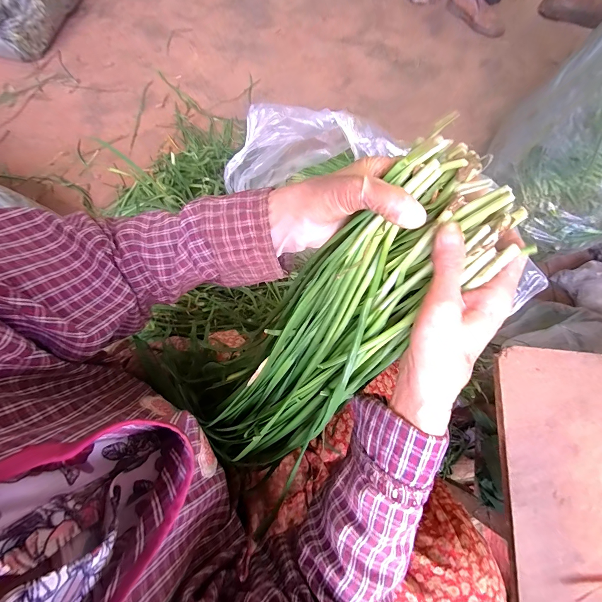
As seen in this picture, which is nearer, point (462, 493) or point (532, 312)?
point (462, 493)

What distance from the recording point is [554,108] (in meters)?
0.72

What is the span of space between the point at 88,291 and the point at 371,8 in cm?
169.0

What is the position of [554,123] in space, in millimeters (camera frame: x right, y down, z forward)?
(603, -422, 697)

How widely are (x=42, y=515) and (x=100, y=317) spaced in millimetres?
145

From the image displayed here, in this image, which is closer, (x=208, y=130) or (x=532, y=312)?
(x=532, y=312)

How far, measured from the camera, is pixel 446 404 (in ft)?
0.65

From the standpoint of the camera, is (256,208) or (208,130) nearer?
(256,208)

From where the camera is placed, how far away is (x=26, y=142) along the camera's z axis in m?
0.98

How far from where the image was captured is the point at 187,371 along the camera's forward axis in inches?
15.88

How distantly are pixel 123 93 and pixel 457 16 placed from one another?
1.45m

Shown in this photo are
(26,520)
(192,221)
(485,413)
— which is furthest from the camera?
(485,413)

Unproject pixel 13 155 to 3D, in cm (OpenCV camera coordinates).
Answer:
(-96.1, -48.7, 97.9)

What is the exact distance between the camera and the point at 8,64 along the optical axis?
1.06 m

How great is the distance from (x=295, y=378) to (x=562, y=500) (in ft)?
1.36

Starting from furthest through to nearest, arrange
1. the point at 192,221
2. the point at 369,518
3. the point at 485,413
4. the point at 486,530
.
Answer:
1. the point at 486,530
2. the point at 485,413
3. the point at 192,221
4. the point at 369,518

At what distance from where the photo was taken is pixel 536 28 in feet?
4.30

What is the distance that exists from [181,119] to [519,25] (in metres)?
1.56

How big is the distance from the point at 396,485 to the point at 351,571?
7.2 centimetres

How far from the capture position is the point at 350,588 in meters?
0.21

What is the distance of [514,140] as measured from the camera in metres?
0.81

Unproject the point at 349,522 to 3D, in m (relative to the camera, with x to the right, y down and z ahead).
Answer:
(0.037, 0.169, 0.223)

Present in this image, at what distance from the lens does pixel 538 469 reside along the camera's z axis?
1.305 feet
